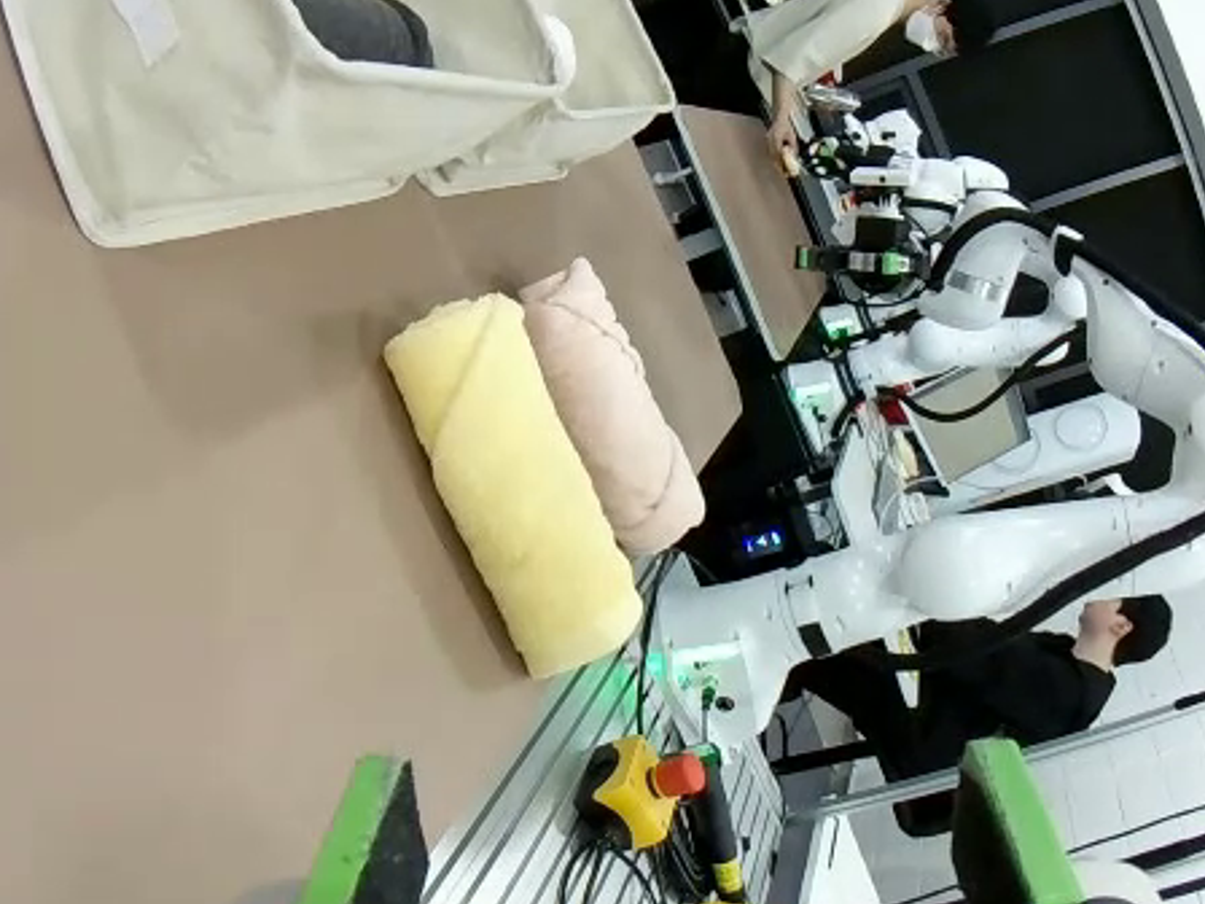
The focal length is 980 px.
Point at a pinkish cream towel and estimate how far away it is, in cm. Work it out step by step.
Position in the image: (617, 404)
Edges: (550, 274), (673, 543)
Apparent span = √((673 − 550)² + (543 − 274)²) = 296 px
Physical span ≈ 21.2 cm
Depth = focal length × physical span / apparent span = 980 × 21.2 / 296 = 70.2 cm
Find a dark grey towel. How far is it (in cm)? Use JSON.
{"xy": [359, 25], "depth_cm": 45.3}
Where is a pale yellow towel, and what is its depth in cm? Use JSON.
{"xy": [512, 474], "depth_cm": 51.9}
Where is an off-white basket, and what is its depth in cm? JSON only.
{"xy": [170, 111], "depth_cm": 32.3}
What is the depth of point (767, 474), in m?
2.070
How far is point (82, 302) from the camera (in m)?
0.336
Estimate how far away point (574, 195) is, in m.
0.886
